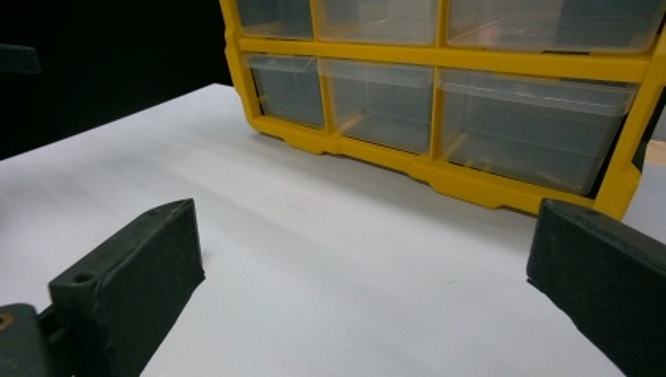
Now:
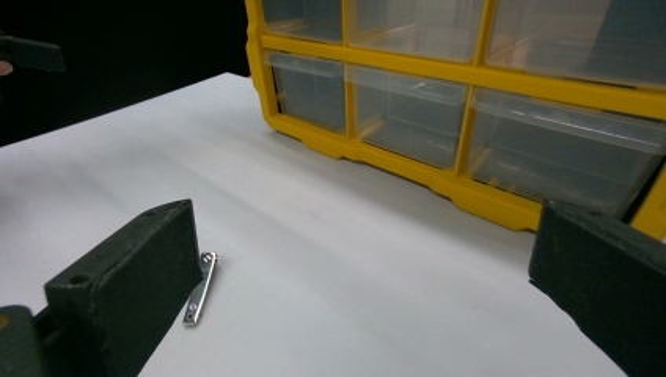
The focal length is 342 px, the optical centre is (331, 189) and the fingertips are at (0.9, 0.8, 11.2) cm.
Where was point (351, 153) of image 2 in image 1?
[330, 147]
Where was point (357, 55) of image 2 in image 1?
[328, 49]
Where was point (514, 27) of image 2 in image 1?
[472, 7]
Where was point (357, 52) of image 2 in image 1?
[328, 46]
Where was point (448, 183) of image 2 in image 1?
[424, 167]
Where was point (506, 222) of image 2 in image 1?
[483, 201]
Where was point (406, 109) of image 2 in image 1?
[385, 102]
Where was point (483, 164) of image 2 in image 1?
[459, 147]
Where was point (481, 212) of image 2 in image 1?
[459, 194]
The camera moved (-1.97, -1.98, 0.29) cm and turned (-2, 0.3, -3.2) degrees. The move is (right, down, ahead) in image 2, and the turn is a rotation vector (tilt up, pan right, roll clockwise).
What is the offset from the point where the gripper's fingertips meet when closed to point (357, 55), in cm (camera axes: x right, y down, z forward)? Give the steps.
Match in image 1: (328, 49)
Lens distortion: small
Without the rotation = (328, 49) rotated by (2, -0.3, 3.2) degrees = (334, 35)
Shift in x = 334 - 357 = -23 px
Pixels from centre = 334 - 331 = 3 px
Depth = (focal length × move right - pixels from centre × move ahead) / shift = (342 × (-1.97) - 3 × 0.29) / (-23) = (-673.74 - 0.87) / (-23) = -674.61 / (-23) = 29.3 cm
Right of the camera = (x - centre x) × depth / focal length = (357 - 331) × 29.3 / 342 = 2.2 cm
Down from the camera = (y - centre y) × depth / focal length = (55 - 189) × 29.3 / 342 = -11.5 cm
Offset = (right, down, depth) - fingertips = (2.2, -11.5, 29.3) - (0.9, 0.8, 11.2) = (1.3, -12.3, 18.1) cm
Would the fingertips close on that exact spot? no
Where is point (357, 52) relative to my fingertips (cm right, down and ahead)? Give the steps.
Match in image 1: (328, 46)
Lens distortion: small
Without the rotation = (328, 46) rotated by (2, -0.3, 3.2) degrees = (335, 32)
Shift in x = 335 - 357 = -22 px
Pixels from centre = 335 - 331 = 4 px
Depth = (focal length × move right - pixels from centre × move ahead) / shift = (342 × (-1.97) - 4 × 0.29) / (-22) = (-673.74 - 1.16) / (-22) = -674.9 / (-22) = 30.7 cm
Right of the camera = (x - centre x) × depth / focal length = (357 - 331) × 30.7 / 342 = 2.3 cm
Down from the camera = (y - centre y) × depth / focal length = (52 - 189) × 30.7 / 342 = -12.3 cm
Offset = (right, down, depth) - fingertips = (2.3, -12.3, 30.7) - (0.9, 0.8, 11.2) = (1.4, -13.1, 19.5) cm
Would the fingertips close on that exact spot? no
